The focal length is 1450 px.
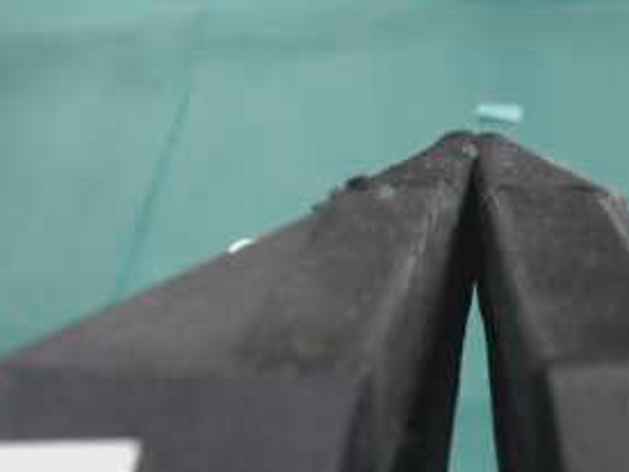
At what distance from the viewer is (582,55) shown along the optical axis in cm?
65.9

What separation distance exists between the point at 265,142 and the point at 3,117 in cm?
11.4

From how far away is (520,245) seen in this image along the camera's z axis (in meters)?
0.086

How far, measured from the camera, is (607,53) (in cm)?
65.9

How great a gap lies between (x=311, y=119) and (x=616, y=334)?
565 mm

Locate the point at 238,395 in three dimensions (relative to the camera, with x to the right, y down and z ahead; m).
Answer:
(-0.003, 0.007, 0.062)

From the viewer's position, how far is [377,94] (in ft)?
2.106

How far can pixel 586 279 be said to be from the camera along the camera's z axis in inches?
3.03

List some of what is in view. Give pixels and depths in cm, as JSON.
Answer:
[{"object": "gear", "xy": [500, 115], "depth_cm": 62.7}]

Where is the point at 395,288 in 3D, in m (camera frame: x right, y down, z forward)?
(0.004, 0.003, 0.077)

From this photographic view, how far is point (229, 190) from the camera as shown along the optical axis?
59.3cm

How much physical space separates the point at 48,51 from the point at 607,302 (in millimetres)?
623

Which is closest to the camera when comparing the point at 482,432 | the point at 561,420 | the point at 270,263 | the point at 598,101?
the point at 561,420

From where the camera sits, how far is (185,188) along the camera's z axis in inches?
23.46

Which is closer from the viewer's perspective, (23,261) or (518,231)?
(518,231)

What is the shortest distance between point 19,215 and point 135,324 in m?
0.526

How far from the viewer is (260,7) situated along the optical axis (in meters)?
0.697

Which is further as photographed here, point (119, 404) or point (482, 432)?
point (482, 432)
